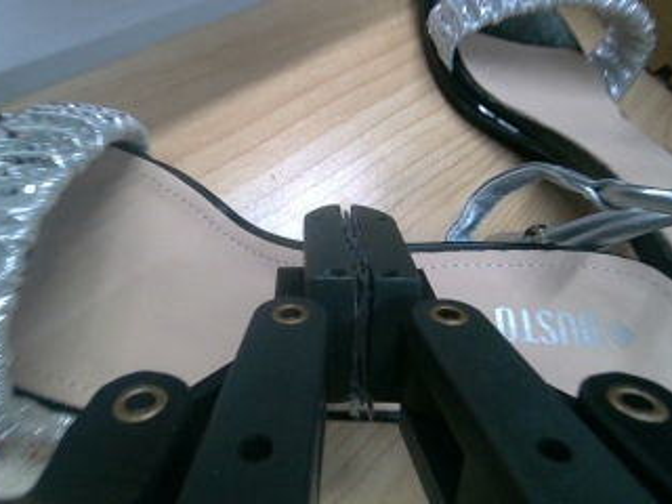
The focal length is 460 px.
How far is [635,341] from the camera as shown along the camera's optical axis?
0.107 m

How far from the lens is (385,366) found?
3.42 inches

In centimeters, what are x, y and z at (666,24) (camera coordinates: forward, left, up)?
(26.2, -18.5, 12.7)

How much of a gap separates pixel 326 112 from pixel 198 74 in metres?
0.056

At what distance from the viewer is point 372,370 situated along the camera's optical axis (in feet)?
0.286

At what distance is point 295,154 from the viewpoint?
18.2 centimetres

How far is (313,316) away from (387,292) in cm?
1.6

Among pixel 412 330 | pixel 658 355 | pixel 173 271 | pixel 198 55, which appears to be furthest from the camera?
pixel 198 55

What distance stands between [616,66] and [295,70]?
0.160m

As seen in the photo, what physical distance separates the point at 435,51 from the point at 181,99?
122 millimetres

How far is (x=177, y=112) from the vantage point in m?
0.175

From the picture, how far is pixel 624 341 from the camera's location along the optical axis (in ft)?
0.350

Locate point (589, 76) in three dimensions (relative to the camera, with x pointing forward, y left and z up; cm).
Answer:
(23.0, -12.5, 8.7)

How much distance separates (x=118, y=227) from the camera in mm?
132

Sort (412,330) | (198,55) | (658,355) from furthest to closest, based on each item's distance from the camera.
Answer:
(198,55)
(658,355)
(412,330)

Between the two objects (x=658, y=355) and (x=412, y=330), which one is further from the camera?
(x=658, y=355)

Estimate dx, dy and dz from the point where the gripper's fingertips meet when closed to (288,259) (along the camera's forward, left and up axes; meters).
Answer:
(0.025, 0.013, -0.007)

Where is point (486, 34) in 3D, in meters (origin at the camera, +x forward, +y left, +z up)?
(0.227, -0.074, 0.107)

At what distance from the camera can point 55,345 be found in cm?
11.2

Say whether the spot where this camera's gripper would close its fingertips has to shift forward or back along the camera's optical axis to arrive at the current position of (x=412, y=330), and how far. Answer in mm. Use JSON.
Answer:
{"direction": "back", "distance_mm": 31}

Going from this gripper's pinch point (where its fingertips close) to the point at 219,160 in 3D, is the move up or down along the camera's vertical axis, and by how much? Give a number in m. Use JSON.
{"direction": "up", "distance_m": 0.030}

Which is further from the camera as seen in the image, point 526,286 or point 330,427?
point 330,427

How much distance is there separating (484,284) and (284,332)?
6.3 centimetres

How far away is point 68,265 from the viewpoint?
123 mm

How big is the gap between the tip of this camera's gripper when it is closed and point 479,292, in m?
0.039

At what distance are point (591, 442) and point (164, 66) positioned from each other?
19.1cm
